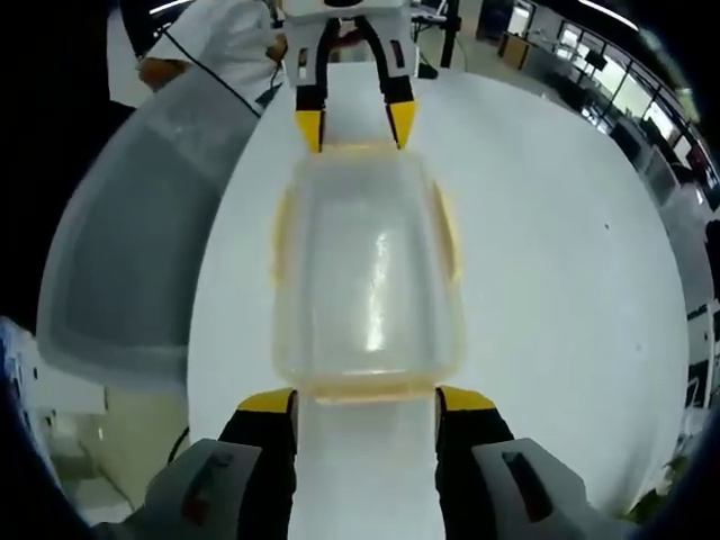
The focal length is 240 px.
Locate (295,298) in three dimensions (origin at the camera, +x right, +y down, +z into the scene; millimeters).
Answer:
(-57, 17, 193)

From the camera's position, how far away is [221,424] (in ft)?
0.549

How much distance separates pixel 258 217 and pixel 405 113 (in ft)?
0.610

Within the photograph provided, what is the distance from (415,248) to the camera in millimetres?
215

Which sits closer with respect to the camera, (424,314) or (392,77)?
(392,77)

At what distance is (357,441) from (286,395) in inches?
4.56

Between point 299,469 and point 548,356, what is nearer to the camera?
point 299,469

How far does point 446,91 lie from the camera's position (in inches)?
13.75

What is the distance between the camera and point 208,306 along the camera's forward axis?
209 millimetres

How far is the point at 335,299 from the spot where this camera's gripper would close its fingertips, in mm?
81

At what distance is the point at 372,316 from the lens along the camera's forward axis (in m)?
0.185

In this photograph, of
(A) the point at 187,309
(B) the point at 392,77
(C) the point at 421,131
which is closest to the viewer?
(B) the point at 392,77

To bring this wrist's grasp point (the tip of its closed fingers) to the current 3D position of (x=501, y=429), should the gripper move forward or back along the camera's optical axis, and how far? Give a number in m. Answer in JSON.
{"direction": "back", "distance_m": 0.068}

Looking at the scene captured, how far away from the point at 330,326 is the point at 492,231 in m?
0.195

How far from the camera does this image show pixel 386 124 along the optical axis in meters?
0.296

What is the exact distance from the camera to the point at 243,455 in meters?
0.048

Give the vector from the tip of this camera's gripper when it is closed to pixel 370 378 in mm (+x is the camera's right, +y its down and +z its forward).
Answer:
(-6, 19, 38)

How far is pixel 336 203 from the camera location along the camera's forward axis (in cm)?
23.8

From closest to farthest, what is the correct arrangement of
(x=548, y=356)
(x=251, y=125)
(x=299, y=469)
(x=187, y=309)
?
(x=299, y=469) < (x=548, y=356) < (x=187, y=309) < (x=251, y=125)

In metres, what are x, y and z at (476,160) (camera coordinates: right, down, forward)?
(0.154, -0.160, 0.270)

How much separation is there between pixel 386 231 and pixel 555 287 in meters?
0.203

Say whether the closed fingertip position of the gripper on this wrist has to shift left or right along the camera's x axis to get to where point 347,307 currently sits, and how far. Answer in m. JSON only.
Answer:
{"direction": "left", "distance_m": 0.024}

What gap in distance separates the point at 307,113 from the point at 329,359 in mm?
193

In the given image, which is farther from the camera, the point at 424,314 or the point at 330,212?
the point at 330,212

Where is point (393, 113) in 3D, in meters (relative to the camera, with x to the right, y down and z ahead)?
(0.023, -0.129, 0.153)

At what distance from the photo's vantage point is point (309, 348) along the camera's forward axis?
0.577 feet

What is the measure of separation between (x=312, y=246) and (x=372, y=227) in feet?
0.199
